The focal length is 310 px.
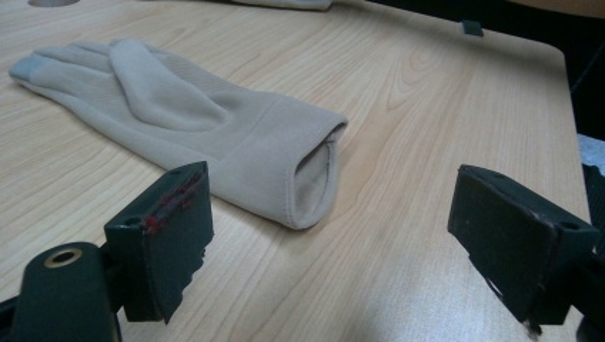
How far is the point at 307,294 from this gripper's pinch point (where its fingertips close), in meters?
0.05

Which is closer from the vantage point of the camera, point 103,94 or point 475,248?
point 475,248

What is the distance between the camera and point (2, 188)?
15.4cm

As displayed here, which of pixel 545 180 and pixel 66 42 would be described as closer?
pixel 545 180

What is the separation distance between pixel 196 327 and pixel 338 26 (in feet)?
1.08

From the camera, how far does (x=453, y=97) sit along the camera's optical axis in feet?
0.82

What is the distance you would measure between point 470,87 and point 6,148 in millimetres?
330

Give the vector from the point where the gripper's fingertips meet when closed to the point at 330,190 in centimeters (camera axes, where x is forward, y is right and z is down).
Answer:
(5.4, 0.5, 0.3)

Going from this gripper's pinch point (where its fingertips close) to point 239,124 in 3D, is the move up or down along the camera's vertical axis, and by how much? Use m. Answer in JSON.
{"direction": "up", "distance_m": 0.037}

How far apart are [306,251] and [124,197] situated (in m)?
0.10

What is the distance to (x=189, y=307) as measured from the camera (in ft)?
0.40

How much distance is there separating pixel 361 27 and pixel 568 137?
0.23 metres

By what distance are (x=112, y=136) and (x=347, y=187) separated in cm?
14.5

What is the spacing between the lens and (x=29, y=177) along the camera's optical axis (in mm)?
161

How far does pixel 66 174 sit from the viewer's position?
0.16 metres

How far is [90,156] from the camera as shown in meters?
0.17

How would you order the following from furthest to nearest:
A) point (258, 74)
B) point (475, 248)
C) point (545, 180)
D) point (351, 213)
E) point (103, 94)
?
1. point (258, 74)
2. point (103, 94)
3. point (545, 180)
4. point (351, 213)
5. point (475, 248)

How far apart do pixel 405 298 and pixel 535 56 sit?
1.081 ft

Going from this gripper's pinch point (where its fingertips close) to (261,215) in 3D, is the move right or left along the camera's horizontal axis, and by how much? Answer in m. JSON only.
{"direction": "left", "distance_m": 0.030}

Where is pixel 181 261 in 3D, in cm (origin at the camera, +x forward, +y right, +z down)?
(7.8, -3.1, 2.3)

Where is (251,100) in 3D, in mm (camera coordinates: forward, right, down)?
(199, -33, -46)

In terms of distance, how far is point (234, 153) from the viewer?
0.18m

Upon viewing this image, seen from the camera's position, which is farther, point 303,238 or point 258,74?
point 258,74

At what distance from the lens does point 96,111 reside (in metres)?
0.20

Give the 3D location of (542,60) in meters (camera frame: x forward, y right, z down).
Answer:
(0.316, 0.247, -0.114)

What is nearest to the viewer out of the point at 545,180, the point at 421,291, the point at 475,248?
the point at 475,248

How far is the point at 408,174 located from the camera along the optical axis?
0.600 feet
